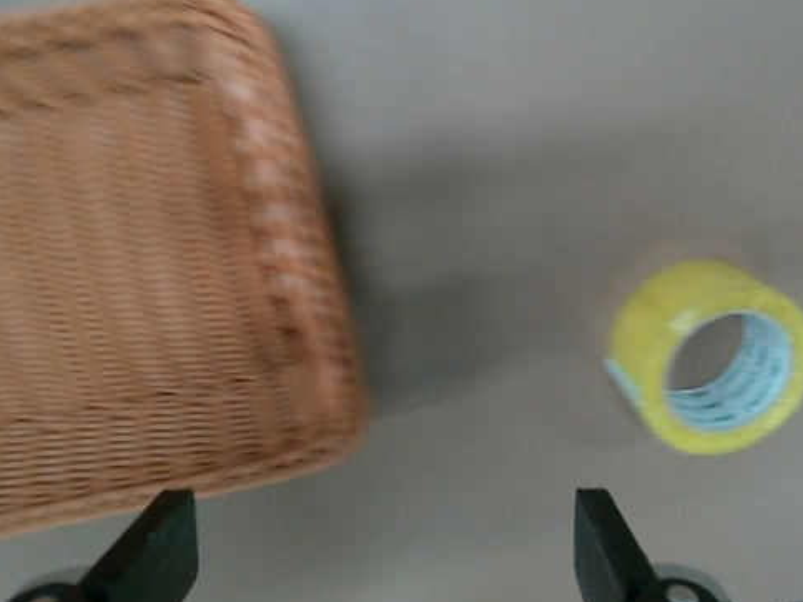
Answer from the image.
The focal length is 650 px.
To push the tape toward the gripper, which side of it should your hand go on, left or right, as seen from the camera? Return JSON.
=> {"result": "right"}
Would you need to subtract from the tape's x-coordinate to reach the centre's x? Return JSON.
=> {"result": "yes"}
